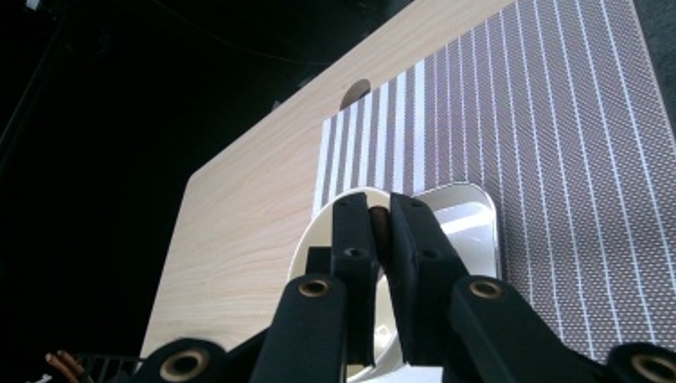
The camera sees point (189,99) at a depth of 147.1 centimeters.
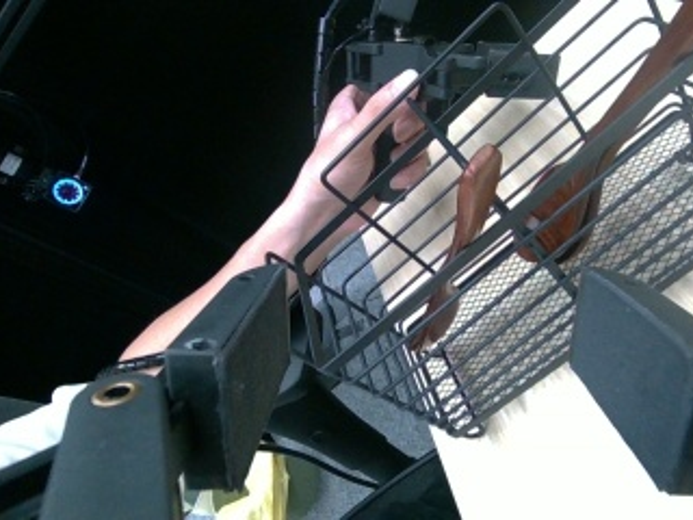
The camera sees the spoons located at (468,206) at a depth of 14.0 centimeters.
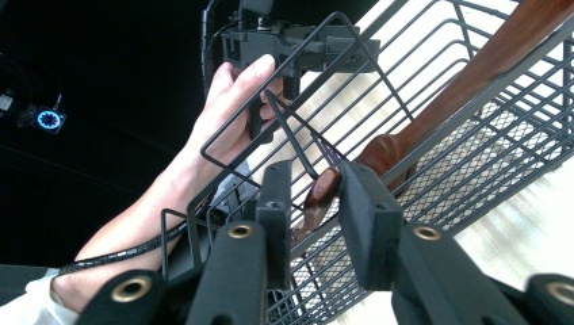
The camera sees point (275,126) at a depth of 17.4 centimeters.
